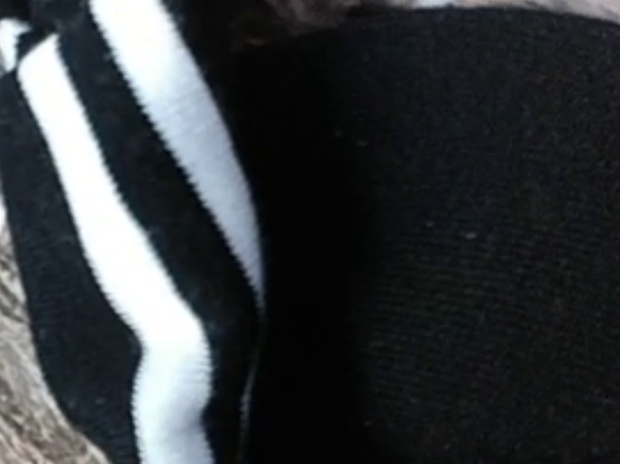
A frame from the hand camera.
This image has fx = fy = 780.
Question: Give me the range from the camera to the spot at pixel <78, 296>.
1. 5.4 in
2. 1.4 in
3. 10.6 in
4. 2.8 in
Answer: 4

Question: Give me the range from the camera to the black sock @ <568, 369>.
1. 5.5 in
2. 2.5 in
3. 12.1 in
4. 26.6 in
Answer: 2

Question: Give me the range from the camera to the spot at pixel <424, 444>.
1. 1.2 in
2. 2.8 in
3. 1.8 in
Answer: 2

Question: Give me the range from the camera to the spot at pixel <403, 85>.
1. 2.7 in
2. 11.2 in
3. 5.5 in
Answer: 1

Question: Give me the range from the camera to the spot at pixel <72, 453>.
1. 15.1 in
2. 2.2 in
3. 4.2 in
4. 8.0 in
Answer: 3

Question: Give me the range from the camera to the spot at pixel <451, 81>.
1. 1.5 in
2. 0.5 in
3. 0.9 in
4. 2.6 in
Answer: 4

